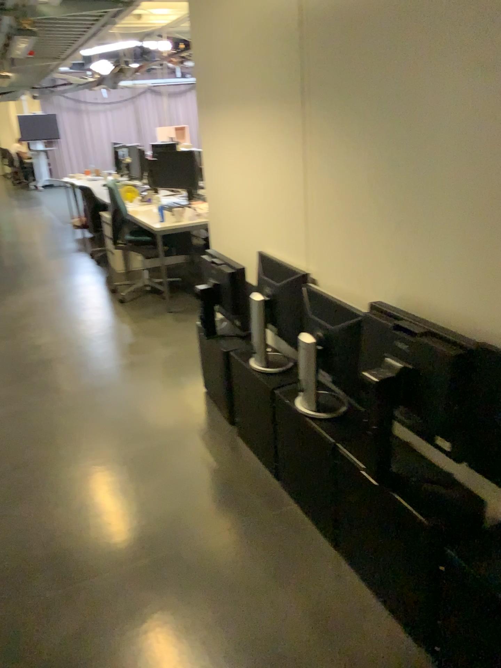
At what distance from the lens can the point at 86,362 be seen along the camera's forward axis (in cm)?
381

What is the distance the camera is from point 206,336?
294 cm

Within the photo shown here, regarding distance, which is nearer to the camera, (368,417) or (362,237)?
(368,417)

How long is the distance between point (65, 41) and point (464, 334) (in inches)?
151

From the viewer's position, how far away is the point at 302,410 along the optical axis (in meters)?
2.11

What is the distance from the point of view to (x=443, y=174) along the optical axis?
1439 millimetres

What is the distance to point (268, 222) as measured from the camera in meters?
2.41

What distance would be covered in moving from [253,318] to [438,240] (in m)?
1.02

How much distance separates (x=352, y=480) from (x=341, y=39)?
4.56 feet

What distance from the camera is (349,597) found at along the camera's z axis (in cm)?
184

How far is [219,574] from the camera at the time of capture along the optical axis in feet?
6.47

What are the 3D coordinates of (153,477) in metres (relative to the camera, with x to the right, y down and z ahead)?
(-0.44, 0.69, 2.54)

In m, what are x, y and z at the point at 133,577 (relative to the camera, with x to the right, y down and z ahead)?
(-0.41, 0.89, 1.98)

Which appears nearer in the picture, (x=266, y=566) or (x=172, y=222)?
(x=266, y=566)

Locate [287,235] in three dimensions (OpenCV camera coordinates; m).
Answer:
(0.15, -0.38, 2.29)

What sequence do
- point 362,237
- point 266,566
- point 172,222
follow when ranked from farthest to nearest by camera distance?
point 172,222 > point 266,566 > point 362,237

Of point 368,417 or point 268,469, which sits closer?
point 368,417

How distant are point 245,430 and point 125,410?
856mm

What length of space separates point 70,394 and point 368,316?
224 cm

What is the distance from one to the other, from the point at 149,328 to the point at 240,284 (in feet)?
6.36

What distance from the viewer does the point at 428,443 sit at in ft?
5.36

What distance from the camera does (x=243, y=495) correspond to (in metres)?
2.38

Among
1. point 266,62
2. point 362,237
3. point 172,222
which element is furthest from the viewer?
point 172,222
